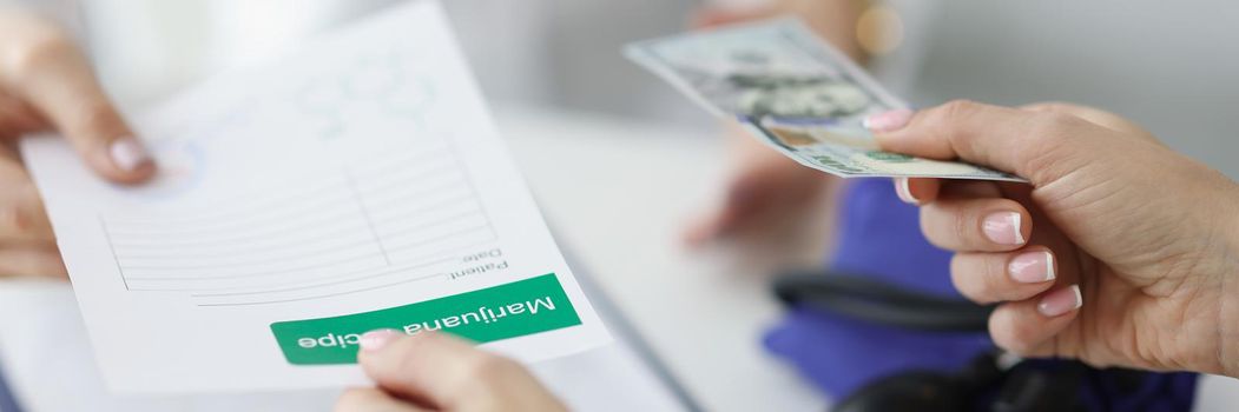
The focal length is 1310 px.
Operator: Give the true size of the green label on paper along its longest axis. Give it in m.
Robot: About 0.081 metres.
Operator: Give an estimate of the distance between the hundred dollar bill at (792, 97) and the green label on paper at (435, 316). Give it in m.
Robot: Around 0.151 metres, point to point.
